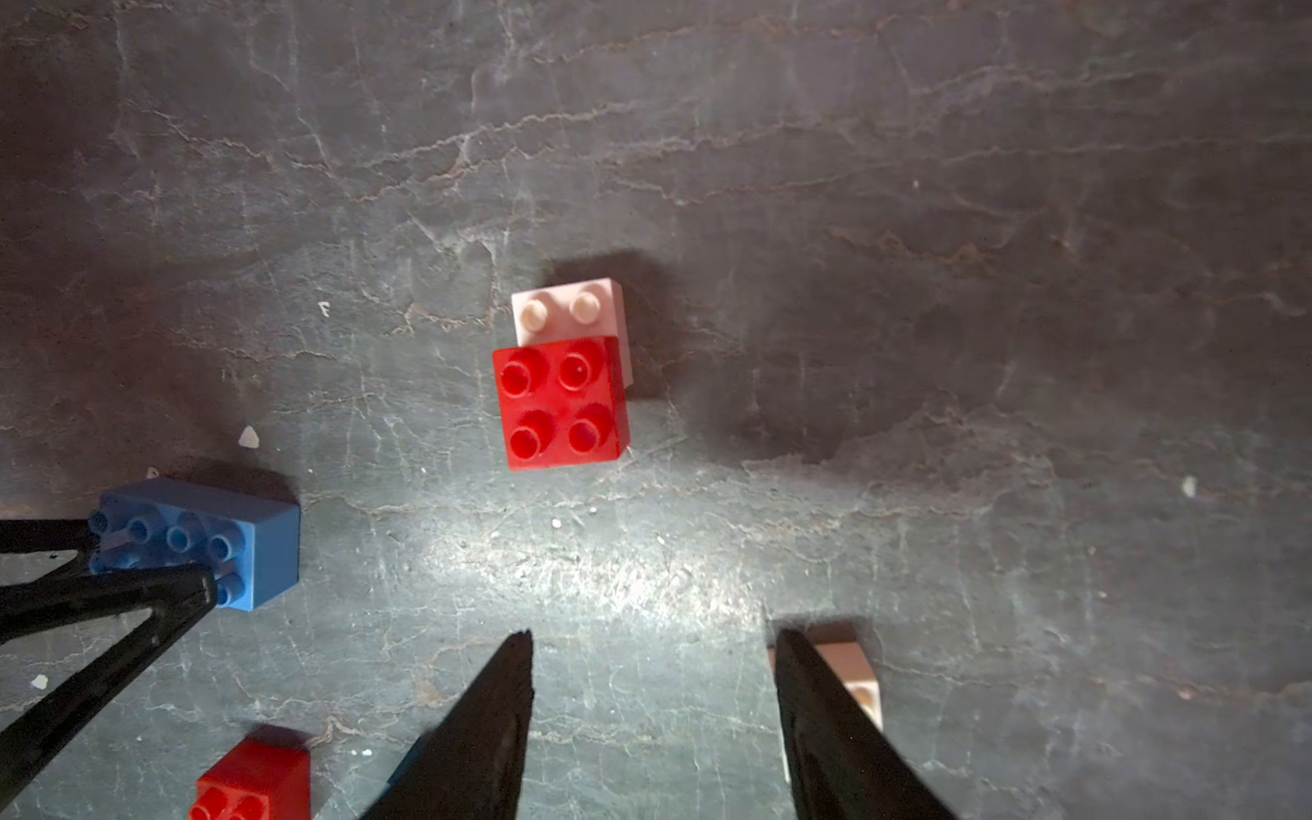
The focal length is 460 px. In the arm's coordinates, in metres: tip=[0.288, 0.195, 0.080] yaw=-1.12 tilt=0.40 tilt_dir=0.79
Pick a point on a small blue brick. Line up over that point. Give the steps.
Small blue brick: at (161, 522)
Where the gripper would land: (678, 537)
Offset right in the image ≈ -0.187 m
Offset up in the image ≈ 0.003 m
Image right, in the arm's axes = (cos(yaw), sin(yaw)) = (cos(-1.12), sin(-1.12)) = (0.436, -0.900)
Image up, in the arm's axes = (-sin(yaw), cos(yaw)) = (0.900, 0.436)
Move = offset right × image right + offset up × image up = -0.187 × (0.436, -0.900) + 0.003 × (0.900, 0.436) = (-0.079, 0.170) m
New position = tip + move = (0.288, 0.195) + (-0.079, 0.170) = (0.209, 0.365) m
Distance to move = √((-0.079)² + 0.170²) = 0.187 m
Already lined up (within 0.02 m)? 0.187 ≥ 0.02, so no
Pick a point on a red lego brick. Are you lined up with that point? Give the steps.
Red lego brick: at (557, 380)
Where the gripper would land: (678, 537)
Offset right in the image ≈ -0.030 m
Offset up in the image ≈ 0.053 m
Image right, in the arm's axes = (cos(yaw), sin(yaw)) = (cos(-1.12), sin(-1.12)) = (0.436, -0.900)
Image up, in the arm's axes = (-sin(yaw), cos(yaw)) = (0.900, 0.436)
Move = offset right × image right + offset up × image up = -0.030 × (0.436, -0.900) + 0.053 × (0.900, 0.436) = (0.035, 0.050) m
New position = tip + move = (0.288, 0.195) + (0.035, 0.050) = (0.323, 0.245) m
Distance to move = √(0.035² + 0.050²) = 0.061 m
Lined up (within 0.02 m)? 0.061 ≥ 0.02, so no
